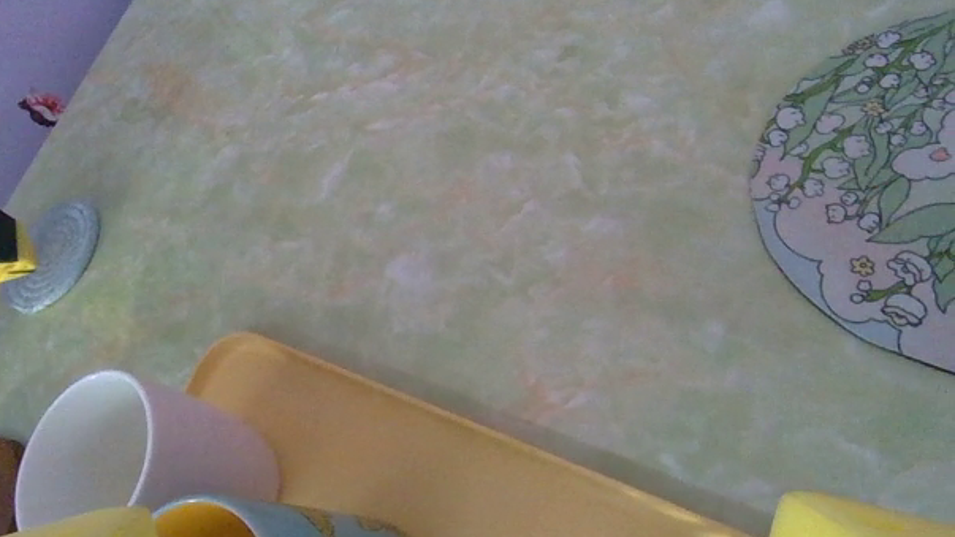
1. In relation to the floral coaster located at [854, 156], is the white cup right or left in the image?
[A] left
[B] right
[A] left
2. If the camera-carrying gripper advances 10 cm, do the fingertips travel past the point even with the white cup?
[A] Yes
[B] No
[B] No
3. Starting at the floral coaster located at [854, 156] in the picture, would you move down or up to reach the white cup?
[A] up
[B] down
[B] down
